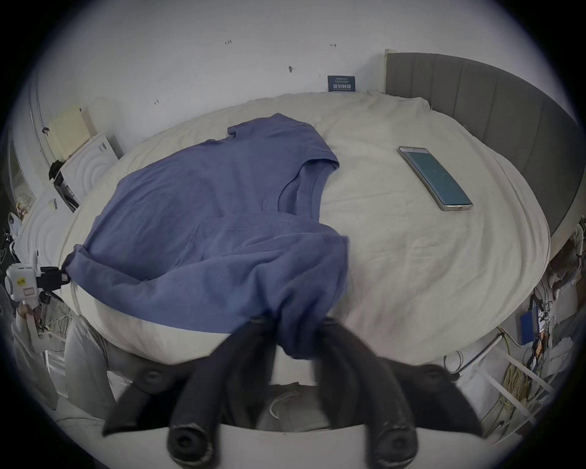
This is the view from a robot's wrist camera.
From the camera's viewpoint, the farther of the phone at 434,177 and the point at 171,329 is the phone at 434,177.
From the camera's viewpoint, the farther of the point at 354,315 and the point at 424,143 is the point at 424,143.
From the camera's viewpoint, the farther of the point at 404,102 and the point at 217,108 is the point at 217,108.
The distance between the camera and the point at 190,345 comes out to 12.3 cm.
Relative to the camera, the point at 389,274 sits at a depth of 14.2 cm.
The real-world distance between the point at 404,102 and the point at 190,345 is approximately 87.4 cm.
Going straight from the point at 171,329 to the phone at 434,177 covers 40.9 cm.
